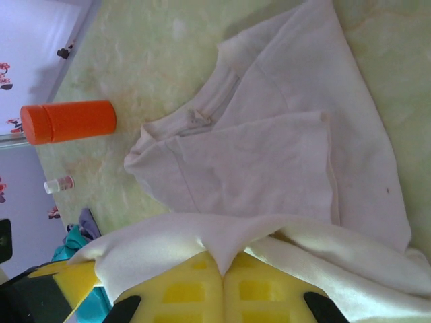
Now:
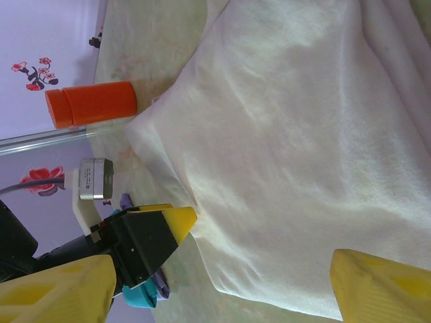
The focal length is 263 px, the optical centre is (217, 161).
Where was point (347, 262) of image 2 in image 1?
on the gripper
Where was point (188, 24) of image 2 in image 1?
[190, 67]
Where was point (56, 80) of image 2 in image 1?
[10, 85]
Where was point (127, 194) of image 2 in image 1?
[88, 209]
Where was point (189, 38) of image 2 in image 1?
[190, 78]
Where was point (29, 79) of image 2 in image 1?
out of view
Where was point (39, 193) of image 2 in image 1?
out of view
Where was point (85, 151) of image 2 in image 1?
[30, 160]
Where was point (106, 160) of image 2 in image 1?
moved
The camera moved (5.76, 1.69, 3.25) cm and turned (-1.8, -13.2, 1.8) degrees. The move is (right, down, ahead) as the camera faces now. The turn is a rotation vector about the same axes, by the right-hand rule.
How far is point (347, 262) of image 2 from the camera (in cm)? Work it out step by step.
Match in image 1: it moves with the camera, so can't triangulate
Estimated depth ≈ 8.2 cm
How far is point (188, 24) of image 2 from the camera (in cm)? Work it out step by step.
Match in image 1: (190, 67)
Lens distortion: small
Corrected for the turn = (190, 67) rotated by (1.8, 13.2, -1.8) degrees = (248, 57)
Disparity in x = 248 - 188 = 60 px
Pixels from centre = 248 - 217 = 31 px
Depth = (focal length · move right - pixels from centre · move ahead) / disparity = (263 · 5.76 - 31 · 3.25) / 60 = (1514.88 - 100.75) / 60 = 1414.13 / 60 = 23.6 cm
